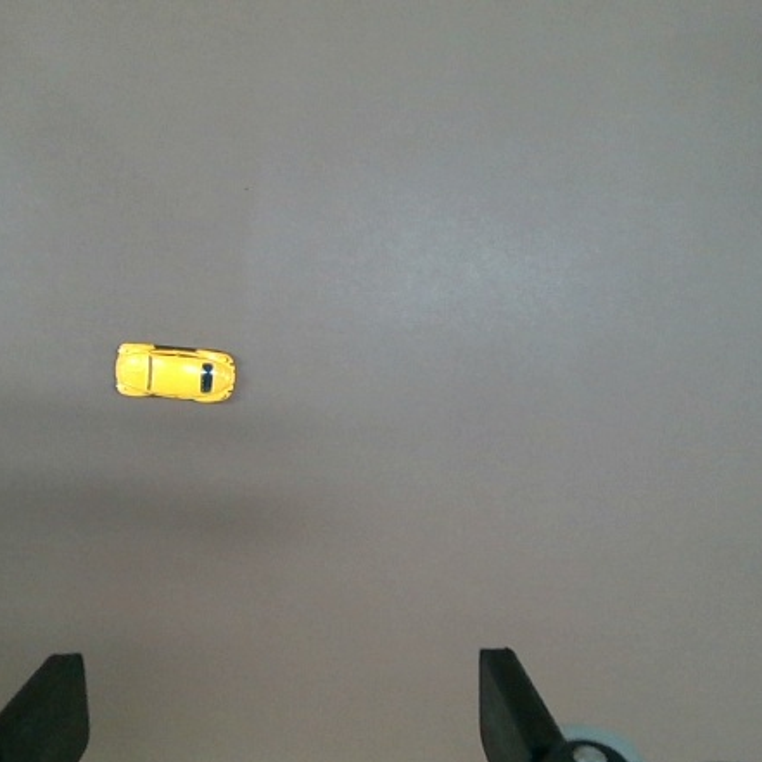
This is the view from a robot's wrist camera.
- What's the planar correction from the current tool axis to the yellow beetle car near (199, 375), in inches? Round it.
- It's 4 in left and 2 in up.
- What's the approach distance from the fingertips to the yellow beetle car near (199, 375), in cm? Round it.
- Close to 42 cm.
